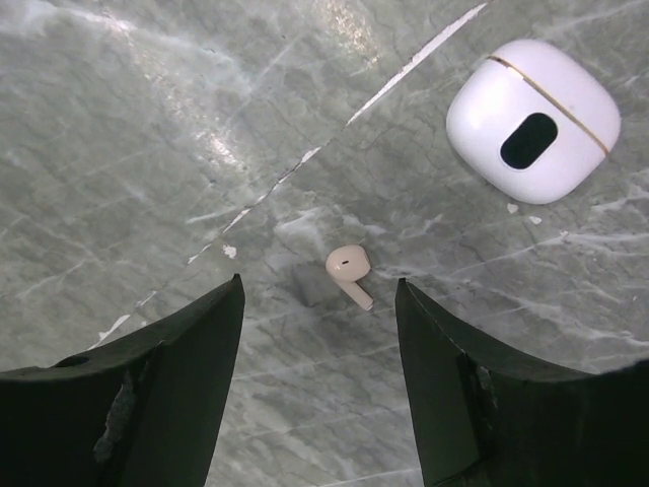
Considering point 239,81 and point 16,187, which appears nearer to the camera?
point 239,81

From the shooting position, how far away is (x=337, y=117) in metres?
0.16

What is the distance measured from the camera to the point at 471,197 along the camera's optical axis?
16.1cm

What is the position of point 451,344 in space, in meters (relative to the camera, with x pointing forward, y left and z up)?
(0.086, -0.026, -0.022)

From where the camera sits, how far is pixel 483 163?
0.453 feet

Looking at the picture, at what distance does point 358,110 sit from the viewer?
156mm

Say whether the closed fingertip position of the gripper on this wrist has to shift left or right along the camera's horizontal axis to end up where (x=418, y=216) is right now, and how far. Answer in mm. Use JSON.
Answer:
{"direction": "right", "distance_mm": 41}

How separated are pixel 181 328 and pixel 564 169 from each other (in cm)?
12.9

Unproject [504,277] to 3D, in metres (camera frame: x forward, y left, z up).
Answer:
(0.170, -0.074, -0.015)

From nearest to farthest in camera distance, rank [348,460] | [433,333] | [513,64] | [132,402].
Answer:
[132,402]
[433,333]
[513,64]
[348,460]

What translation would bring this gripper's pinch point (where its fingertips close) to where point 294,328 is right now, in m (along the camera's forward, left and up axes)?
(0.039, 0.012, -0.022)

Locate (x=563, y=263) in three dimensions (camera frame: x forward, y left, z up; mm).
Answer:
(165, -97, -9)

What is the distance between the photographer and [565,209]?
0.521 feet

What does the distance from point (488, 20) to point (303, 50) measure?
0.223ft

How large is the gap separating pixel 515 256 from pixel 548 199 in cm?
3.4

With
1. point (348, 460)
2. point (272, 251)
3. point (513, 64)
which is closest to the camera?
point (513, 64)

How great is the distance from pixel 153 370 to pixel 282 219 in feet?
0.34

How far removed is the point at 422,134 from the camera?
0.511 feet

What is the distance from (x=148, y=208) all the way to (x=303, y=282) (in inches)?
3.02

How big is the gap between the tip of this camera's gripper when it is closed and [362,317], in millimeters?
42

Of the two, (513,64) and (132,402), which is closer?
(132,402)

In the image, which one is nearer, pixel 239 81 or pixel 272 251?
pixel 239 81

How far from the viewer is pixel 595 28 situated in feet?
0.46

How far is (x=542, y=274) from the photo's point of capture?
0.550 ft

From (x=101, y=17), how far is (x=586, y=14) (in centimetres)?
18.1

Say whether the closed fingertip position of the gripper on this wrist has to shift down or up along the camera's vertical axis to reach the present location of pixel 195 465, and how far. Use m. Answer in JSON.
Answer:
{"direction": "down", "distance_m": 0.038}

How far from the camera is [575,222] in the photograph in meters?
0.16
